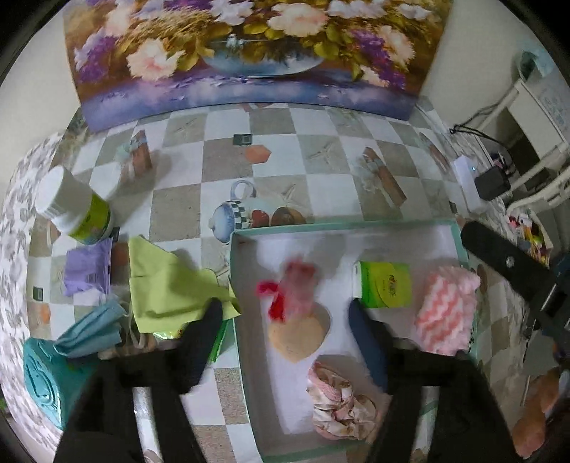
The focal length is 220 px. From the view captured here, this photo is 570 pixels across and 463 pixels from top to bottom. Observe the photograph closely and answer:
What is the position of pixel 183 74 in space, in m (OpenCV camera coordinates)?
(-0.144, -0.244, 0.217)

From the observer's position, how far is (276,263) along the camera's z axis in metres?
0.216

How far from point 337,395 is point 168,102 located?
430 mm

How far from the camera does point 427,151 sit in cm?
30.9

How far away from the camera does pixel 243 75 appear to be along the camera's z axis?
0.242 meters

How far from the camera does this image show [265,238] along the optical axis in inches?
8.51

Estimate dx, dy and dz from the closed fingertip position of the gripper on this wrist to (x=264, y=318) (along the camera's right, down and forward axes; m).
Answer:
(-0.018, 0.035, 0.069)

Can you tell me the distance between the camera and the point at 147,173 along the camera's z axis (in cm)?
23.0

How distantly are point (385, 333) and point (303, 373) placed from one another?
0.457 ft

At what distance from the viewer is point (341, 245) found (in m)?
0.228

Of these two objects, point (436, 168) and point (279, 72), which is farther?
point (436, 168)

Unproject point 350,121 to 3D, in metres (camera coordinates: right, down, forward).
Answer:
(0.107, -0.197, 0.299)

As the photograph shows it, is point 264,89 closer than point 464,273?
No

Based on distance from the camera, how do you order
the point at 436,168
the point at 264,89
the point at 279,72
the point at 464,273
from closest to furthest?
the point at 464,273
the point at 279,72
the point at 264,89
the point at 436,168

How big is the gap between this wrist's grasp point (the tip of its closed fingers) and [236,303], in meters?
0.051

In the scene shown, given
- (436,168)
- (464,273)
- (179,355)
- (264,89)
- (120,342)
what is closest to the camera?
(179,355)

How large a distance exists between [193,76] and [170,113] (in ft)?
0.237

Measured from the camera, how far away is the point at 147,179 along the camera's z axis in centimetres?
22.8

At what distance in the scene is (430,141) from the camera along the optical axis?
1.059ft

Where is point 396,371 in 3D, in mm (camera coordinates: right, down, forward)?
(41, 46, 62)

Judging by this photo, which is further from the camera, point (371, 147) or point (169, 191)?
point (371, 147)

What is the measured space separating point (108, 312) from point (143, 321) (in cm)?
4.4

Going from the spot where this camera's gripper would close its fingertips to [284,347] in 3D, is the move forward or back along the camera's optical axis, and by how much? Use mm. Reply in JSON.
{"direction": "forward", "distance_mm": 51}

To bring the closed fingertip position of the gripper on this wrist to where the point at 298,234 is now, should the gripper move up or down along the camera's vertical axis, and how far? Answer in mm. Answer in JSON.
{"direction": "up", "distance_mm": 45}

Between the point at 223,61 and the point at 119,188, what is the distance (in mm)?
224

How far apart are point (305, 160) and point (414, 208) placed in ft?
0.543

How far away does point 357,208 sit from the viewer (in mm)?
251
